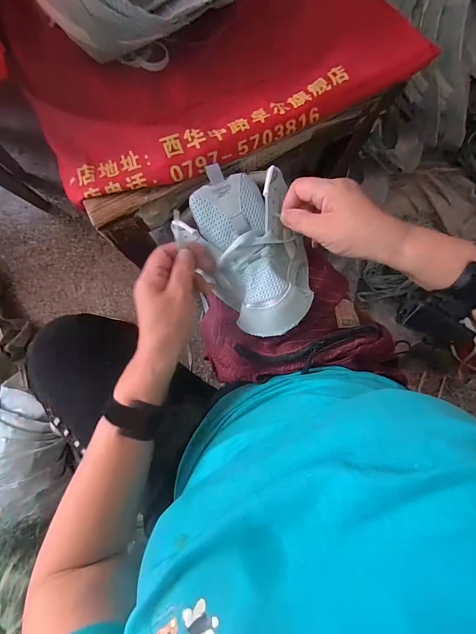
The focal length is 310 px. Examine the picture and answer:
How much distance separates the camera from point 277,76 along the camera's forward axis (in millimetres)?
359

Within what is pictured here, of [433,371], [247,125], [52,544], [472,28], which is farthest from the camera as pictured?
[433,371]

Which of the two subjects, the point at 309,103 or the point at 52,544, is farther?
the point at 309,103

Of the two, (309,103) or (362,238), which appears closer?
(362,238)

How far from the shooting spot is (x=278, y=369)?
366 millimetres

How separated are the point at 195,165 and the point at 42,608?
43.4 cm

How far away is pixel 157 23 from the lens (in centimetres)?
29.7

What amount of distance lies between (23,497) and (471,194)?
120.9cm

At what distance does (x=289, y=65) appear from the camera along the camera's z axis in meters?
0.359

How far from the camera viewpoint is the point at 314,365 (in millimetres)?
361

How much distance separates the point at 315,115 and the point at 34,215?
2.497 ft

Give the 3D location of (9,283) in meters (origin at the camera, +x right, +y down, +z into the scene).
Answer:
(-0.582, -0.085, 0.785)

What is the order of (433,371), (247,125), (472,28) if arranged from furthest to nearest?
(433,371), (472,28), (247,125)

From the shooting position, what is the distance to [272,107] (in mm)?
344

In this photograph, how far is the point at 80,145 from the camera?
0.345m

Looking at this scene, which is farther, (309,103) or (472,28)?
(472,28)

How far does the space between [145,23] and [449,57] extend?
47.5cm

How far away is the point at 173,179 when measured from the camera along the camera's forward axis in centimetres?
34.7

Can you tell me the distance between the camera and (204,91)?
352 mm

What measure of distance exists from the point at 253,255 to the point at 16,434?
0.583 metres

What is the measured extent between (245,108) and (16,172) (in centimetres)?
69.3

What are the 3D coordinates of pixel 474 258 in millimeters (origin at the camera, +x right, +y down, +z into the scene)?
(208, -51, 270)

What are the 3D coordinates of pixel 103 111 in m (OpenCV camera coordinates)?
(-0.150, -0.228, 0.341)
